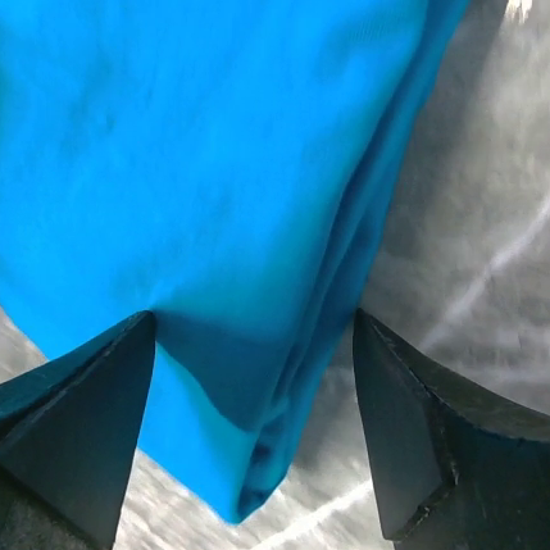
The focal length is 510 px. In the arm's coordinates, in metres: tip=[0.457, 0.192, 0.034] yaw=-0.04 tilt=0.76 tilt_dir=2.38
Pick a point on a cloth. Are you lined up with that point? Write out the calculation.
Cloth: at (171, 135)
Where the gripper would land if it went straight down: (252, 324)
Offset right in the picture ≈ -0.022 m
Offset up in the picture ≈ 0.054 m
Picture right, in the arm's axes = (cos(yaw), sin(yaw)) = (cos(-0.04), sin(-0.04)) = (0.999, -0.040)
Picture up, in the arm's axes = (-sin(yaw), cos(yaw)) = (0.040, 0.999)
Move = offset right * picture right + offset up * picture up = -0.022 * (0.999, -0.040) + 0.054 * (0.040, 0.999) = (-0.020, 0.055) m
Goal = tip + move = (0.457, 0.192) + (-0.020, 0.055) = (0.437, 0.247) m
Length of the move = sqrt((-0.020)^2 + 0.055^2) = 0.059 m
Lined up (within 0.02 m)? 0.059 >= 0.02, so no
